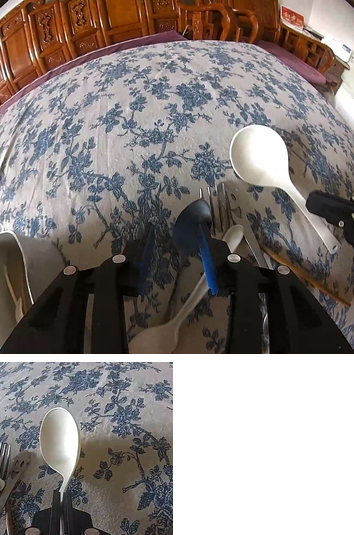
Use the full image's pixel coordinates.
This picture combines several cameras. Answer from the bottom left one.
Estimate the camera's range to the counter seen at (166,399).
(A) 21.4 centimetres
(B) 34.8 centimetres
(A) 21.4 centimetres
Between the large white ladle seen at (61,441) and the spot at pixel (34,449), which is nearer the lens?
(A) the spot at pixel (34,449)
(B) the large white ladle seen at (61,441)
(B) the large white ladle seen at (61,441)
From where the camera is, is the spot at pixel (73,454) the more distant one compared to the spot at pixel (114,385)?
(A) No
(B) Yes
(A) No
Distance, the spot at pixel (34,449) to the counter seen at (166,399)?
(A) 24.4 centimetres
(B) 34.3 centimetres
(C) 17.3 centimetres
(C) 17.3 centimetres
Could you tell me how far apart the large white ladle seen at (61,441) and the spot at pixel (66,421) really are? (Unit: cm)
1.8 centimetres
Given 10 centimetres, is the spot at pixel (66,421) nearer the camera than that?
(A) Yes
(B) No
(B) No
